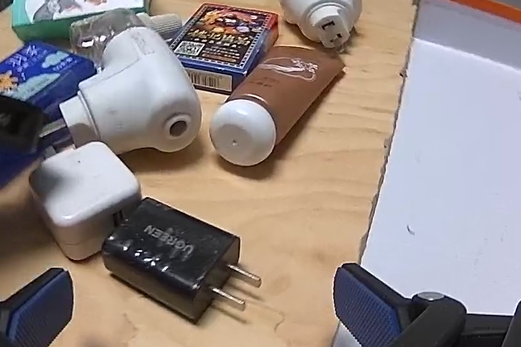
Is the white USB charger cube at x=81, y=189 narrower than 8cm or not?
yes
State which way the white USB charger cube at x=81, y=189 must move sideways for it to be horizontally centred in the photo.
right
